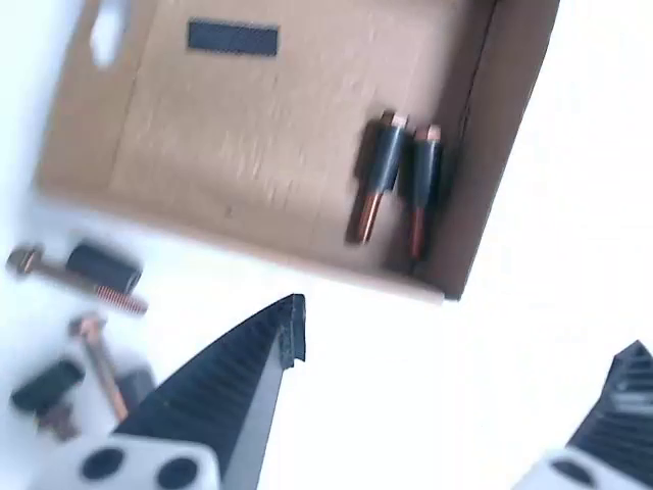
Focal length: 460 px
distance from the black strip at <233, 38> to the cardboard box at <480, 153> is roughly 15 centimeters
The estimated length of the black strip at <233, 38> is 5 centimeters.
